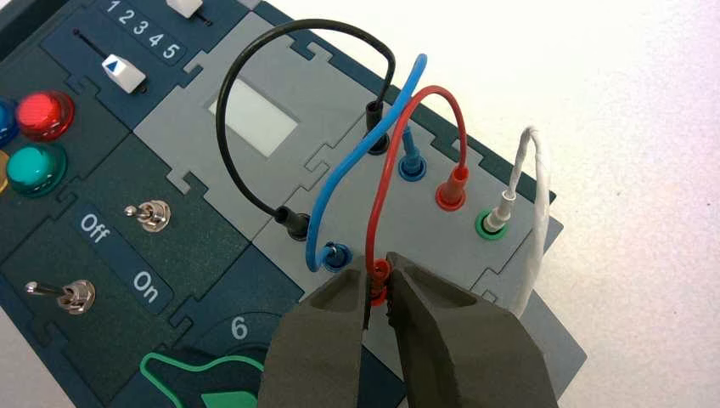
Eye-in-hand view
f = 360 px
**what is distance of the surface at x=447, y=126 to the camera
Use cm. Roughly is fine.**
approx. 18 centimeters

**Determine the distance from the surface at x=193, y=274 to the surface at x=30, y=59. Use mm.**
approx. 182 millimeters

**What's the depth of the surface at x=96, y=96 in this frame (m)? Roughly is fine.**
approx. 0.21 meters

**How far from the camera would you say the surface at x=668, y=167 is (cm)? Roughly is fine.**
approx. 24 centimeters

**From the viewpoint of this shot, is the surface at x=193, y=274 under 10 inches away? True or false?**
true

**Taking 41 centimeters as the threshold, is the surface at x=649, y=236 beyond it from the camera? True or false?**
false

